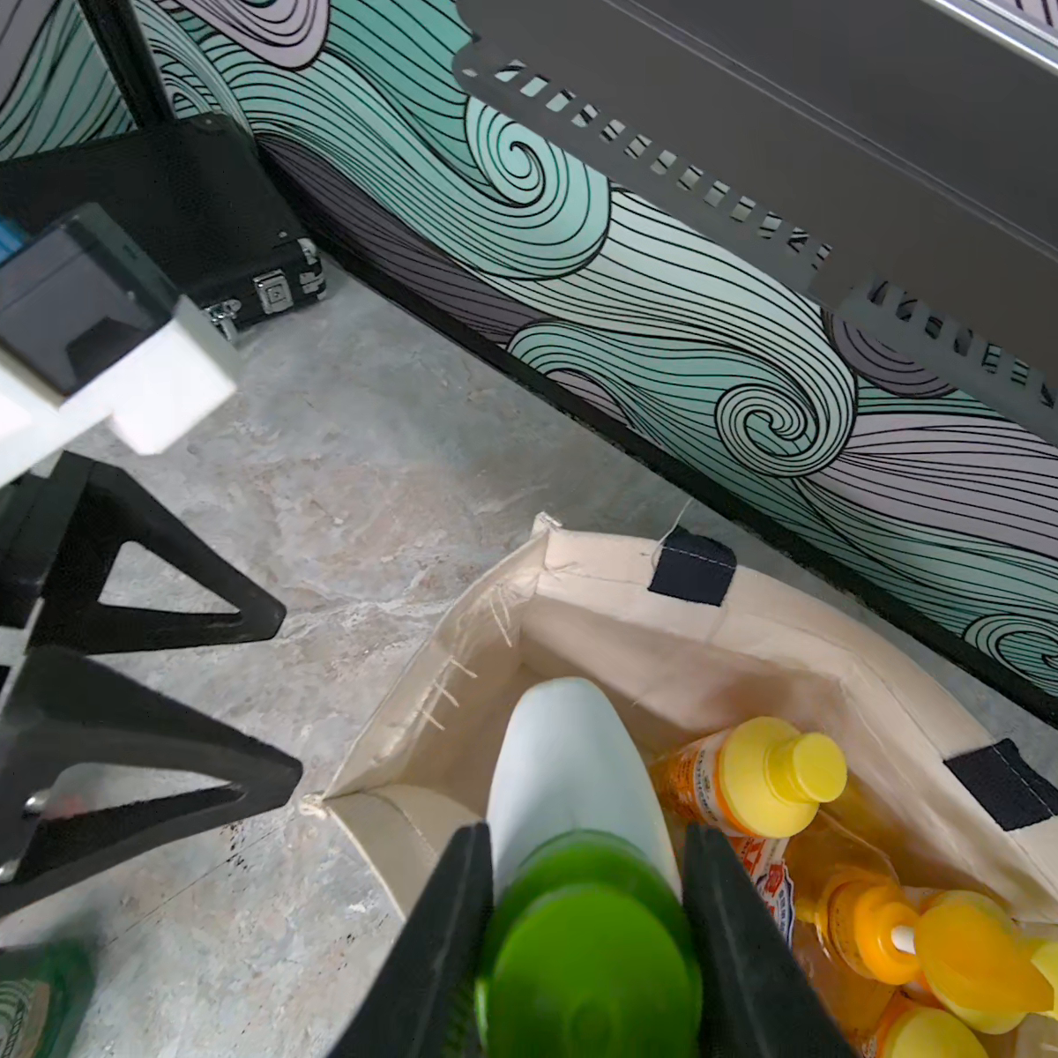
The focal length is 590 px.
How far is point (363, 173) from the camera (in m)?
0.586
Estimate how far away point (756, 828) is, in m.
0.297
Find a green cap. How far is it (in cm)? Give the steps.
Location: (593, 979)
Edge pixels: (493, 944), (689, 944)
Size in the image = 689 - 493 = 196 px
Physical size ≈ 2.2 cm
Depth = focal length * physical size / size in the image = 590 * 2.2 / 196 = 6.6 cm
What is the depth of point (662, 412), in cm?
60.4
